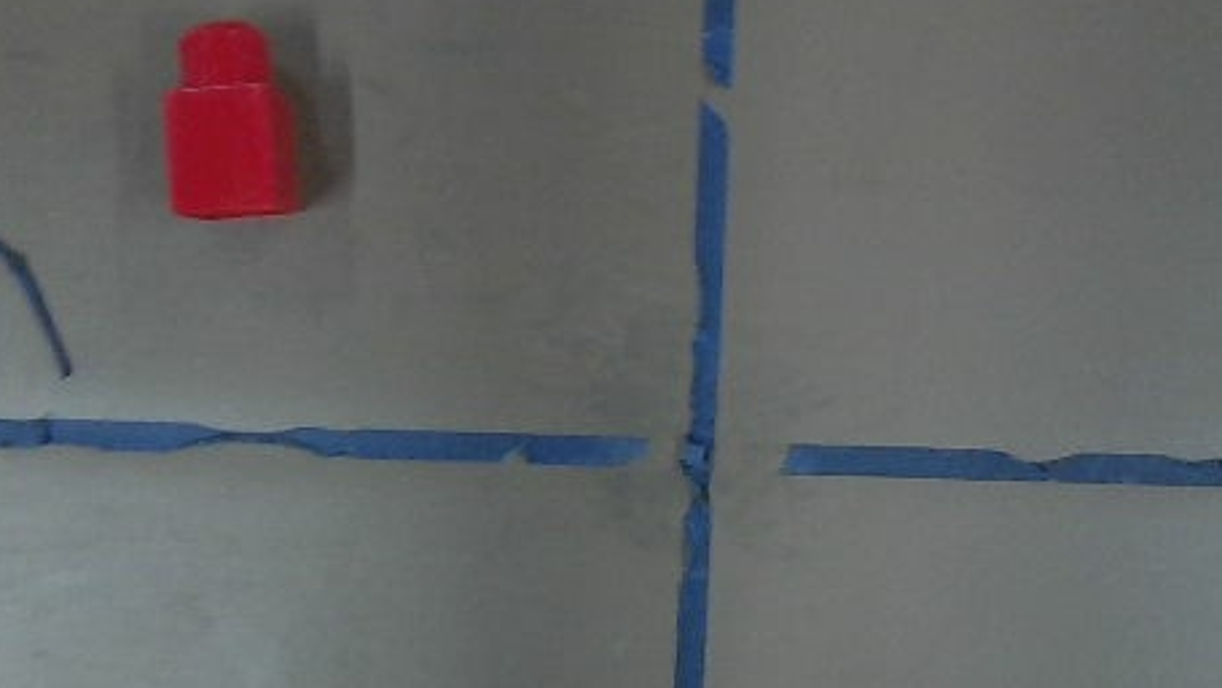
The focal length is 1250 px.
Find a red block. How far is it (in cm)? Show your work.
Position in the image: (226, 114)
Opposite edges: (221, 22), (236, 215)
Apparent size = sqrt((236 - 221)^2 + (215 - 22)^2) = 194 px
True size: about 5.9 cm
Depth = focal length * true size / apparent size = 1250 * 5.9 / 194 = 38.0 cm
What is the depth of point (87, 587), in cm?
41.2
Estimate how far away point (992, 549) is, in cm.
41.6
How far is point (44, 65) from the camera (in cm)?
39.6
